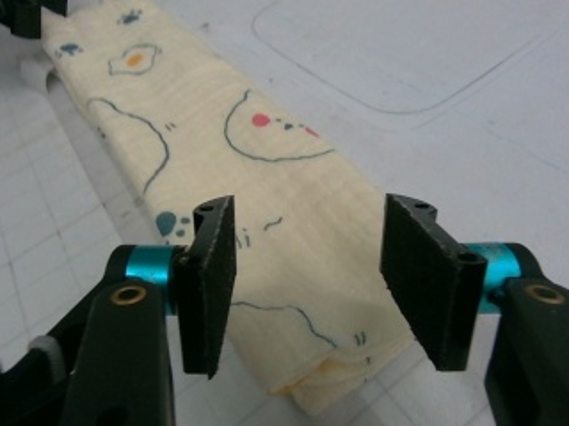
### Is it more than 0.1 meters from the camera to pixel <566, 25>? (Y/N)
Y

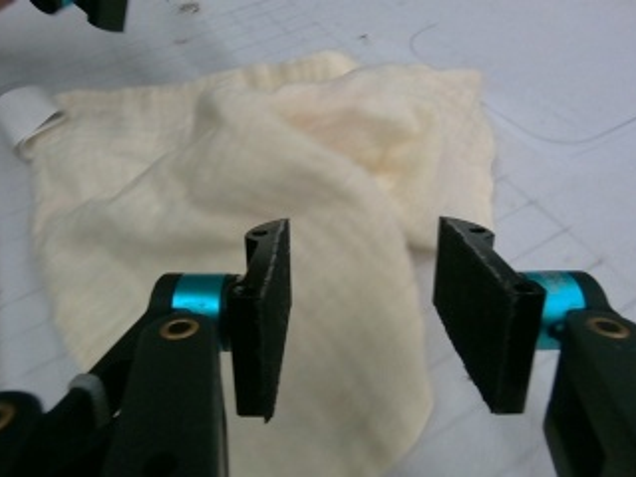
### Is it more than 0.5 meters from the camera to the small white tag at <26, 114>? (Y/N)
N

